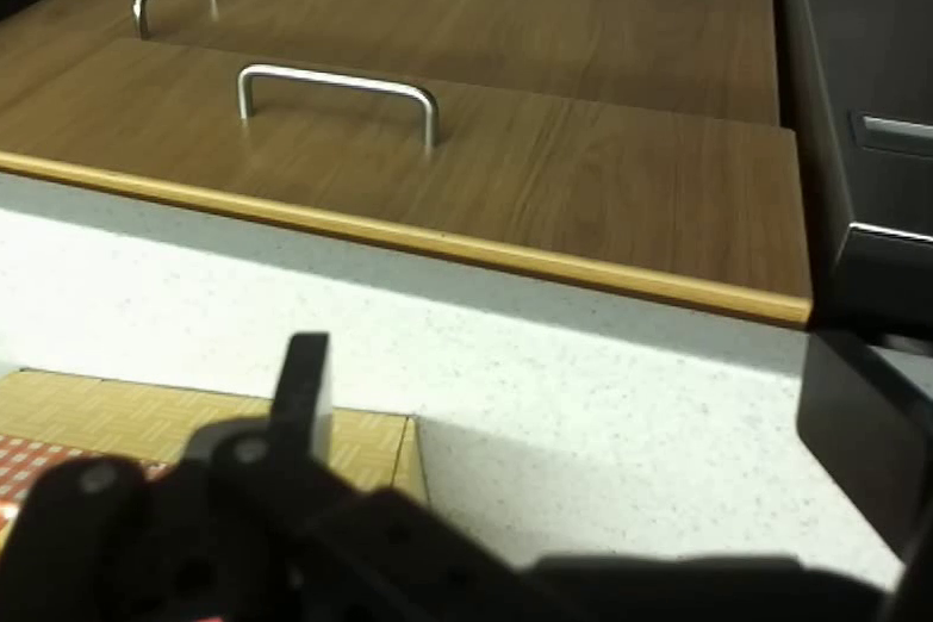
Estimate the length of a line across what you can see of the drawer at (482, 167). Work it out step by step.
True size ≈ 41.5 cm
Edge pixels: (45, 82), (803, 230)
Apparent size = √((803 − 45)² + (230 − 82)²) = 772 px
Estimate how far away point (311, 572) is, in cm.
9.4
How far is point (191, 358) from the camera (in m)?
0.411
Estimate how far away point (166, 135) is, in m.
0.460
